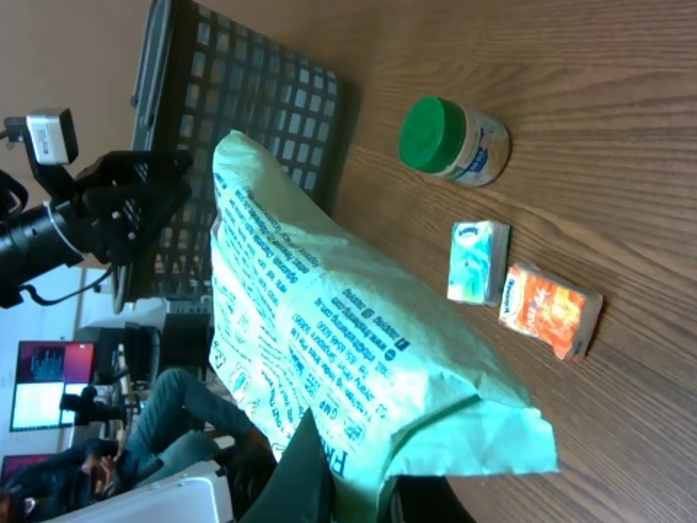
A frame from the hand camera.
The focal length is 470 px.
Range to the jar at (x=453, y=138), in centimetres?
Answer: about 39.9cm
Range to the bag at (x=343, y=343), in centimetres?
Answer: about 7.8cm
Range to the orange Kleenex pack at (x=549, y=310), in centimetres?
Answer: about 34.9cm
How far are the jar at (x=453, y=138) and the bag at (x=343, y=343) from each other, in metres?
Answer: about 0.349m
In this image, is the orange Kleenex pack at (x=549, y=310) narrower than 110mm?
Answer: yes
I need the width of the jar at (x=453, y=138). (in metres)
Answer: about 0.061m
